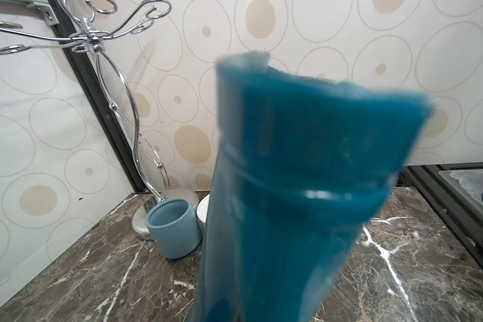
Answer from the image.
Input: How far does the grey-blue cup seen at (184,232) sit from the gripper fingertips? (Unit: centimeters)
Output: About 26.8 cm.
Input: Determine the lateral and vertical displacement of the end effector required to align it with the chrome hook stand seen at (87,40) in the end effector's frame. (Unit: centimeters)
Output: I'd say 26.0 cm left and 12.6 cm up.
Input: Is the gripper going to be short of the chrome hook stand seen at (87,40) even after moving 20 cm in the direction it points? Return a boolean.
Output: True
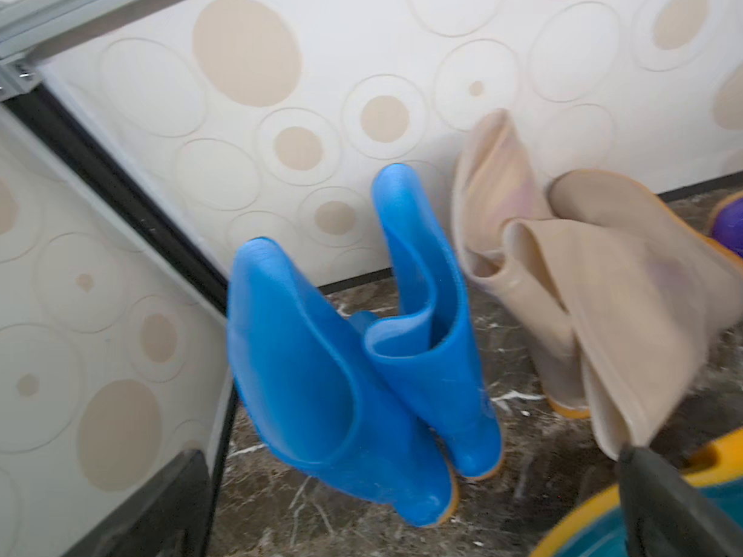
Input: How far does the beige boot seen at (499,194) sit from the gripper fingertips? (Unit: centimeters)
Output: About 24.6 cm.
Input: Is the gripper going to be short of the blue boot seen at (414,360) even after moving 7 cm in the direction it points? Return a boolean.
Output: True
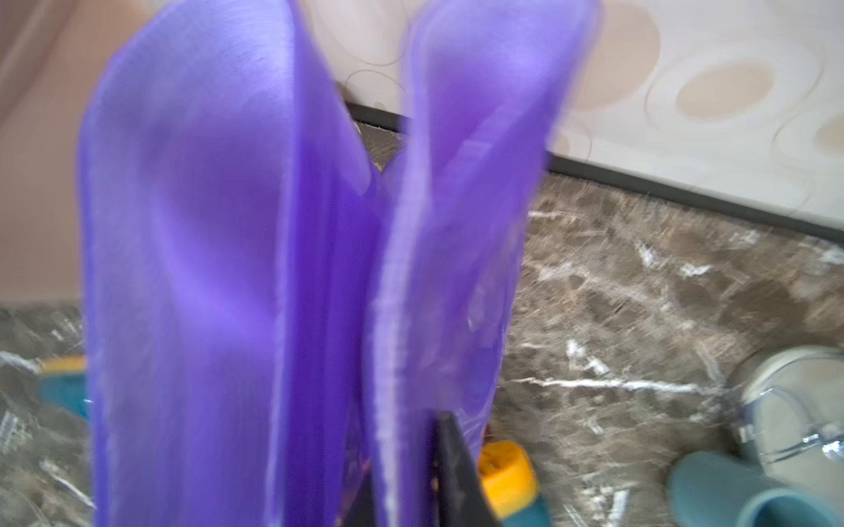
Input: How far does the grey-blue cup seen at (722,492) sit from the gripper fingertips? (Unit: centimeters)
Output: About 29.1 cm.
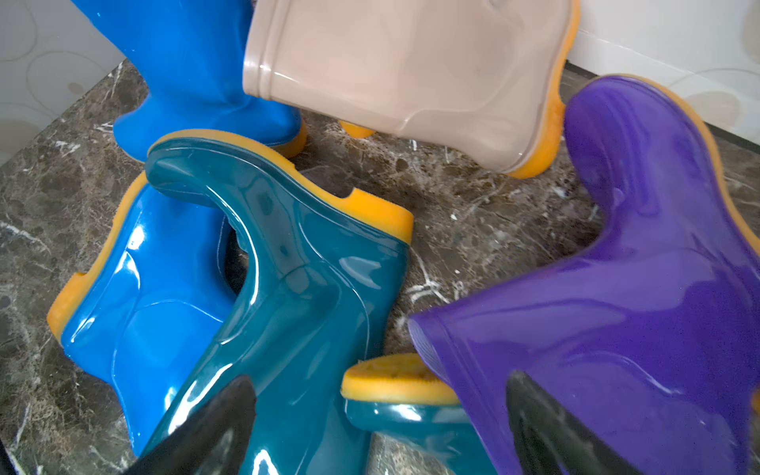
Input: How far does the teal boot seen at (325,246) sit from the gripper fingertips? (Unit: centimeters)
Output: About 15.6 cm.
